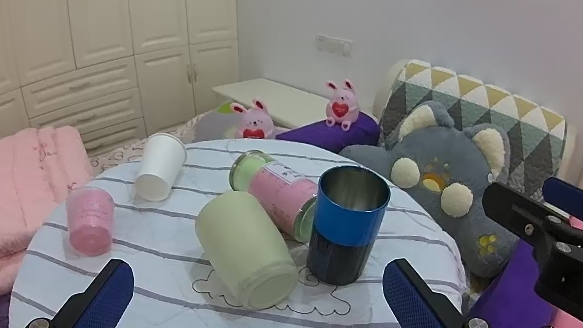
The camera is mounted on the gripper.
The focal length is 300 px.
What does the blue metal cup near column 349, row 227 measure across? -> Roughly 59 mm
